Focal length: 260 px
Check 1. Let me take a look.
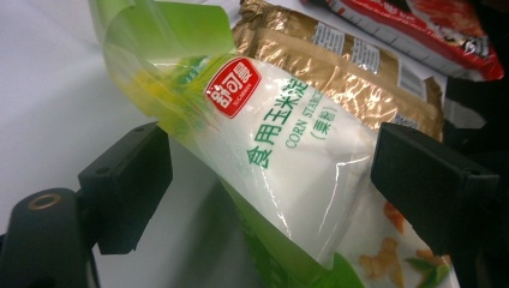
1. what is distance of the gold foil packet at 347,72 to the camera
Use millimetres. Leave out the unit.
194
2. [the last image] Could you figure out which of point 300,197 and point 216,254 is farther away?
point 216,254
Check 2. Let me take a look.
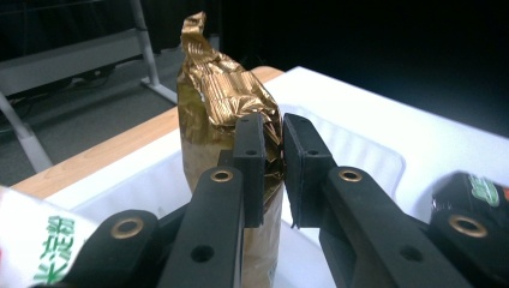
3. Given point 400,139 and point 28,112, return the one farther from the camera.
point 28,112
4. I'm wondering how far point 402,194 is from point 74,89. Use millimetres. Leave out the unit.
2043
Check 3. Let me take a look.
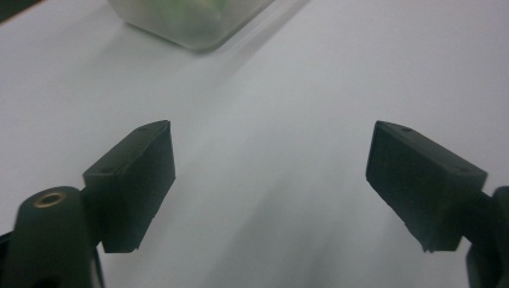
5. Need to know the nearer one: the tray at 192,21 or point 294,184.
point 294,184
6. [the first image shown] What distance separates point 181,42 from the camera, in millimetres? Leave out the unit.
140
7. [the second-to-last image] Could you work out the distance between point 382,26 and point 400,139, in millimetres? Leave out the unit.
595
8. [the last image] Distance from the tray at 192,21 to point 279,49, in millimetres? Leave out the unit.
70
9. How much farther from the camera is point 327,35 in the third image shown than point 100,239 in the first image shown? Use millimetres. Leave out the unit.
142
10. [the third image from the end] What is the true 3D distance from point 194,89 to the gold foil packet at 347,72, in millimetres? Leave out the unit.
128
